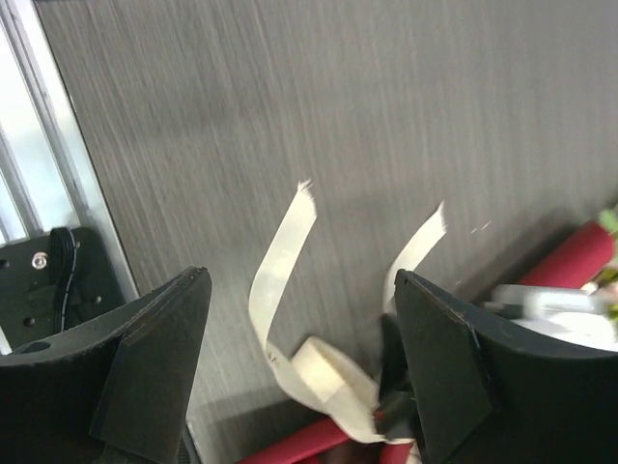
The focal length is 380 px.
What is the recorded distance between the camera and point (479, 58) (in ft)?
1.19

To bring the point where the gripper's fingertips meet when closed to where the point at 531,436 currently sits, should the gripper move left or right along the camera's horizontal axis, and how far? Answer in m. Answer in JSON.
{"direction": "right", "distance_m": 0.041}

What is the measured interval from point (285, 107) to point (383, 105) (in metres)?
0.09

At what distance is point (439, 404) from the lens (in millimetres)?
99

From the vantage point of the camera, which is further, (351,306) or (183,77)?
(351,306)

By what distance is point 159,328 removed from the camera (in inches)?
3.82

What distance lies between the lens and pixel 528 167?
40.7 centimetres

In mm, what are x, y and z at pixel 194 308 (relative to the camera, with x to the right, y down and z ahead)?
(-39, 25, 127)

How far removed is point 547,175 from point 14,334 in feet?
1.67

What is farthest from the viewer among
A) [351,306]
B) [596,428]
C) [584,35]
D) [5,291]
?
[584,35]

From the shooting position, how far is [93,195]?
0.25 meters

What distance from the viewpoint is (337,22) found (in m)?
0.30

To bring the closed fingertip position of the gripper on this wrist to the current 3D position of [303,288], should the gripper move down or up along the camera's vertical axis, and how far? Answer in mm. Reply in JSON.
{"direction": "down", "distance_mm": 28}

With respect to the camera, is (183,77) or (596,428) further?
(183,77)

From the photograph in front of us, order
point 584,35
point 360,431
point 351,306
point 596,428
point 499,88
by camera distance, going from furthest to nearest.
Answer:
1. point 584,35
2. point 499,88
3. point 351,306
4. point 360,431
5. point 596,428

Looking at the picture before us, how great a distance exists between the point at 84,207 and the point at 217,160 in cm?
9.5

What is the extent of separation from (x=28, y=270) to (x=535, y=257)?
47.7cm

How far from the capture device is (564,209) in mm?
438

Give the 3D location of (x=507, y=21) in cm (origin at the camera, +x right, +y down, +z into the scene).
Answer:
(19.5, -20.9, 36.9)

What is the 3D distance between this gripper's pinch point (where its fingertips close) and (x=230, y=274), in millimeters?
159

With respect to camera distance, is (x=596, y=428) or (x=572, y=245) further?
(x=572, y=245)

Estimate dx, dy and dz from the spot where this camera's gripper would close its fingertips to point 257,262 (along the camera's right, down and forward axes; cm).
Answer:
(-3.9, 0.4, 15.4)

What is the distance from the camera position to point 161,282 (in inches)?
10.92

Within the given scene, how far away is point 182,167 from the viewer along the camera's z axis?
0.27 m

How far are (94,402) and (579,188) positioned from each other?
20.75 inches

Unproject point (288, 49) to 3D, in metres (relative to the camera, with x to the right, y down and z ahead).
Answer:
(-0.017, -0.142, 0.291)

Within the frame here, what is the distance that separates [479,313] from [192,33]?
26.3cm
